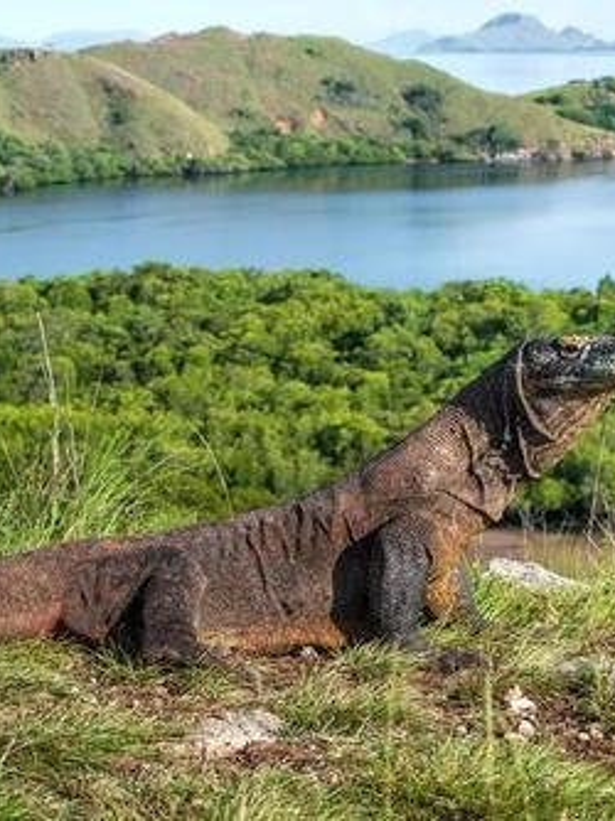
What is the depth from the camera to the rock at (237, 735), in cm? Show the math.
Edge pixels: (192, 746), (282, 720)
Physical size across the line of sight ≈ 25.8 cm
Size in the image = √((282 − 192)² + (746 − 720)²) = 94 px
Focal length ≈ 1680 px
Depth = focal length × physical size ÷ size in the image = 1680 × 25.8 ÷ 94 = 461.1 cm
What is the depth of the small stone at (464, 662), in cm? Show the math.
Edge pixels: (432, 661), (488, 659)
Physical size across the line of sight ≈ 17.7 cm
Size in the image = √((488 − 432)² + (661 − 659)²) = 56 px
Depth = focal length × physical size ÷ size in the image = 1680 × 17.7 ÷ 56 = 531.0 cm
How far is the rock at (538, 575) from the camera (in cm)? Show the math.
Edge pixels: (485, 569), (579, 585)
Physical size across the line of sight ≈ 41.4 cm
Size in the image = √((579 − 485)² + (585 − 569)²) = 95 px
Depth = focal length × physical size ÷ size in the image = 1680 × 41.4 ÷ 95 = 732.1 cm
